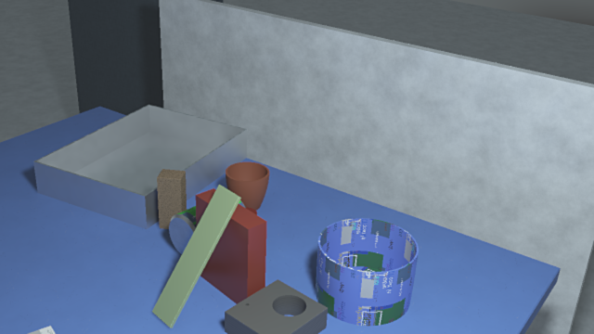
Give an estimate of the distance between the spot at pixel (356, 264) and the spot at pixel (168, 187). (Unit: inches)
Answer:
About 12.8 inches.
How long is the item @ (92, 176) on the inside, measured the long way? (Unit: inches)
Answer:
About 12.5 inches.
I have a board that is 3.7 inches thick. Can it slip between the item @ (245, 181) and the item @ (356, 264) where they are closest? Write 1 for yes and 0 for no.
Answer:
1
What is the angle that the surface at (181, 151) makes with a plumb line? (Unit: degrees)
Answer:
About 90°.
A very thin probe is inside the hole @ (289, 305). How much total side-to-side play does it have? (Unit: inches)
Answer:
About 1.8 inches.
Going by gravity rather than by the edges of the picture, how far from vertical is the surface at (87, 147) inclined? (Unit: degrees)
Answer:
About 0°.
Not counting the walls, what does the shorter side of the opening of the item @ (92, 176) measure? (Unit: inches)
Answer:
About 9.3 inches.
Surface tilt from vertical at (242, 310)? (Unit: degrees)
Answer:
About 89°.
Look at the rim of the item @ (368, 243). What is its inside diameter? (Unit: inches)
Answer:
About 5.4 inches.
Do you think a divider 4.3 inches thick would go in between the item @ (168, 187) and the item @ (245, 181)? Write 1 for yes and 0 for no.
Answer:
0
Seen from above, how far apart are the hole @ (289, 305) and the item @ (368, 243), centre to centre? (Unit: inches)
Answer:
About 5.2 inches.
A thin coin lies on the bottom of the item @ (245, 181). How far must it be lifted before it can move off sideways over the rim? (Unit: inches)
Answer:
About 2.4 inches.
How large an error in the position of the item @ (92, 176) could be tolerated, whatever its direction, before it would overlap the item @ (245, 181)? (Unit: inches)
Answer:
About 2.5 inches.
